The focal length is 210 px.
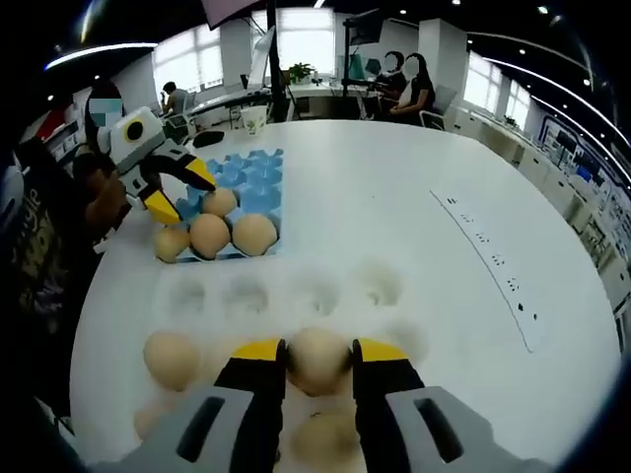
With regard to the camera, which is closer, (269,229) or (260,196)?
(269,229)

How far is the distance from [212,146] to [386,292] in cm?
57.3

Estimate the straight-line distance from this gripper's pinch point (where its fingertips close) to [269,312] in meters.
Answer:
0.05

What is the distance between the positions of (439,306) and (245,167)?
12.69 inches

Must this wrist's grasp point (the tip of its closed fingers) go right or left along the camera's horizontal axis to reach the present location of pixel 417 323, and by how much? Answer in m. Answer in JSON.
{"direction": "right", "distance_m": 0.061}

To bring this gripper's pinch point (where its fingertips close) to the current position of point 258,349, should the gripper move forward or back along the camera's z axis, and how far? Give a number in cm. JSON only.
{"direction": "back", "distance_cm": 3.7}

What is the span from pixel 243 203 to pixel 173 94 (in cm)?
384.8

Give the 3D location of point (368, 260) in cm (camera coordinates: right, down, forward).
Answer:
(4.1, 1.4, 17.0)

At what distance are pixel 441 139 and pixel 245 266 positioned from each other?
2.423ft

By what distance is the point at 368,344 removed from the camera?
0.10 m

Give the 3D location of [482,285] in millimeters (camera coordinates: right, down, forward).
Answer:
(188, 47, 181)

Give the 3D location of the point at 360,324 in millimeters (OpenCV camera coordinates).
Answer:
(28, 54, 131)

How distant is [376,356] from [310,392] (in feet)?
0.14

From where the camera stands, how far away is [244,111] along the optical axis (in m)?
0.43

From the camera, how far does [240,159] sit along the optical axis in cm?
33.1

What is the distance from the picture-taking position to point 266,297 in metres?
0.14

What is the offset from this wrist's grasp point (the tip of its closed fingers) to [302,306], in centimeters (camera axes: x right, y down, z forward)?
(-2.3, -1.2, 1.2)

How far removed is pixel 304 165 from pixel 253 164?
4.01 inches

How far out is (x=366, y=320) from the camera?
5.24 inches

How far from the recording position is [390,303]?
14.3 cm

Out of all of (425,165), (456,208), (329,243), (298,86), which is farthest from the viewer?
(298,86)

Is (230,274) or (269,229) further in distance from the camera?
(269,229)

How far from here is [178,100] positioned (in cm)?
222.2

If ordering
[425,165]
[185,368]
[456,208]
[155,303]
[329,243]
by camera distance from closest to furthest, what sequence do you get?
[185,368] → [155,303] → [329,243] → [456,208] → [425,165]

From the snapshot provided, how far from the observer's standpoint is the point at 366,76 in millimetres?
1285

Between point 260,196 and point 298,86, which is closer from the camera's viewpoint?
point 260,196

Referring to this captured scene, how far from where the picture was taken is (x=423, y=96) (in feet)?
4.70
